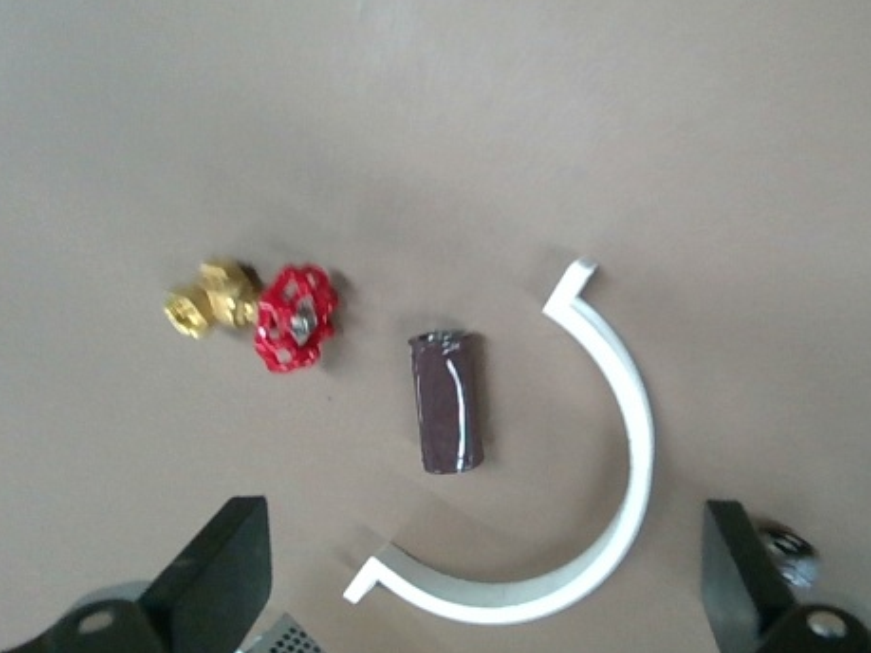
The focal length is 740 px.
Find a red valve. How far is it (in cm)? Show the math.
Position in the image: (300, 300)
Edge pixels: (290, 371), (302, 265)
Size in pixels = √((302 − 290)² + (371 − 265)²) = 107 px
True size ≈ 4.9 cm
Depth = focal length × true size / size in pixels = 740 × 4.9 / 107 = 33.9 cm
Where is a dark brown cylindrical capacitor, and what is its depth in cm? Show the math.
Position in the image: (443, 365)
Edge pixels: (441, 330), (453, 470)
Size in pixels = √((453 − 441)² + (470 − 330)²) = 141 px
True size ≈ 6.4 cm
Depth = focal length × true size / size in pixels = 740 × 6.4 / 141 = 33.6 cm
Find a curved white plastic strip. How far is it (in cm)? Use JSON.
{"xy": [456, 598], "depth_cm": 34.4}
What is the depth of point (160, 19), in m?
0.37
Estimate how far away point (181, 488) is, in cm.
39.2
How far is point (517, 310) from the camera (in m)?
0.35
